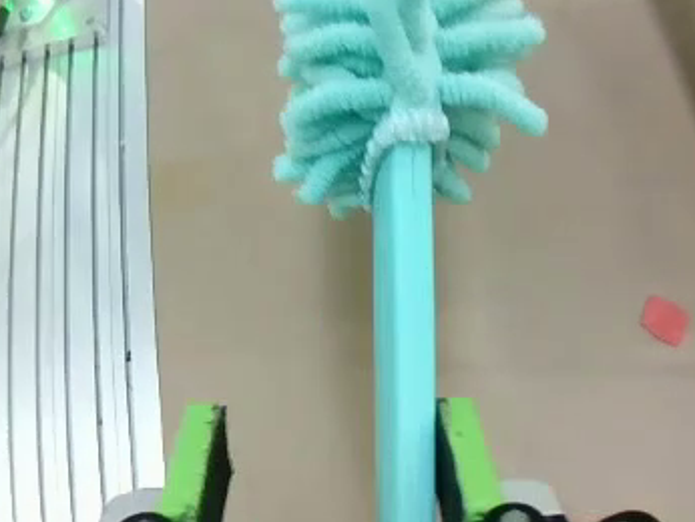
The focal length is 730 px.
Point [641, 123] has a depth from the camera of 20 inches.
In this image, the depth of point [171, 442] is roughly 18 inches.
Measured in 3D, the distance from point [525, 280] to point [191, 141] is 10 inches.
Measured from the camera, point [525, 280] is 18 inches away.
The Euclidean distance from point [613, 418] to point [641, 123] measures 8 inches.
